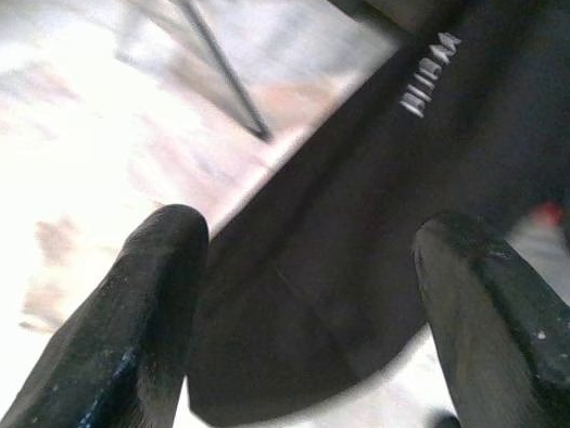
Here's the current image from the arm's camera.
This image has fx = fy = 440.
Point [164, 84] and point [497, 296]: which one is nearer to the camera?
Point [497, 296]
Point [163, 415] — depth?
Around 66 mm
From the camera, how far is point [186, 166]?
Around 892 mm
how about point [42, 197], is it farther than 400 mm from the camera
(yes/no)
Yes
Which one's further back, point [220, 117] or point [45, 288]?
Point [220, 117]
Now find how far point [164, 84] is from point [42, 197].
Around 352 mm
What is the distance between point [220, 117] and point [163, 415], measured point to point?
Around 918 mm
